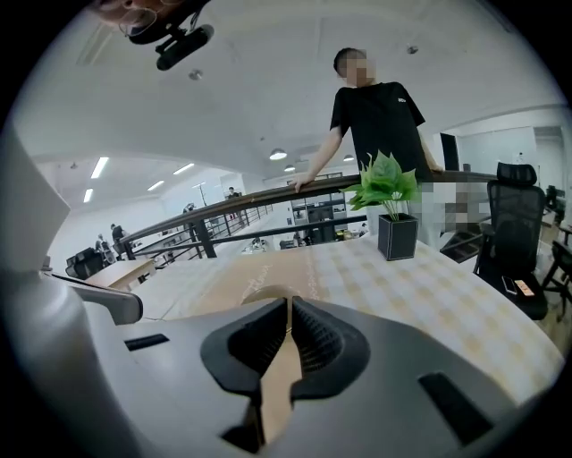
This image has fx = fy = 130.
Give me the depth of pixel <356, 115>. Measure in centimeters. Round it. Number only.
47
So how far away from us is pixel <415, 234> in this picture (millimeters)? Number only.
291
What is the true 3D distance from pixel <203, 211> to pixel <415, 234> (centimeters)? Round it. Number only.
101
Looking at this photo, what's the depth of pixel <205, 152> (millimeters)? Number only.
2534
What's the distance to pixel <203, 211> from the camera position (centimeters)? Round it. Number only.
76
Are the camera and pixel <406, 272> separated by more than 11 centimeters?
Yes.
